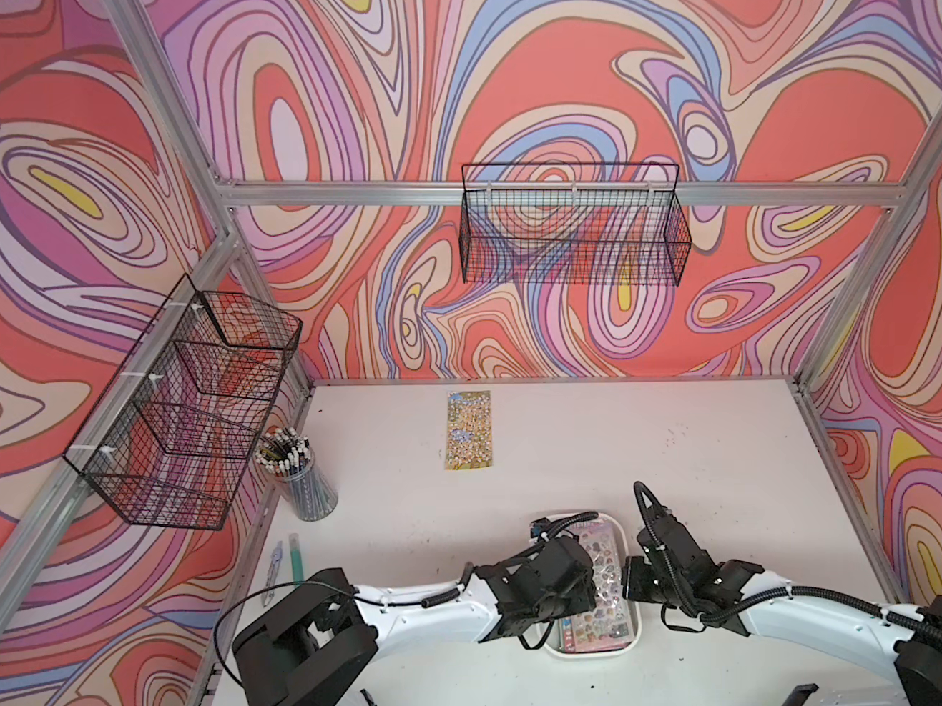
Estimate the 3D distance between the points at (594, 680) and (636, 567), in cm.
20.1
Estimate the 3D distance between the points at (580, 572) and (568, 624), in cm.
21.3
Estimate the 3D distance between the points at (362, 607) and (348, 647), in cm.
4.4
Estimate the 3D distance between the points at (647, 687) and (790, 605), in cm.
34.8
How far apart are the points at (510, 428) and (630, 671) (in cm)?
53.3
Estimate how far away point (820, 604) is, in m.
0.536
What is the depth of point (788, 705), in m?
0.678
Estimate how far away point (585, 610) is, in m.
0.749
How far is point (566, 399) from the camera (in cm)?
121.0
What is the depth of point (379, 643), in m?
0.459
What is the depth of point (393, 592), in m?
0.512
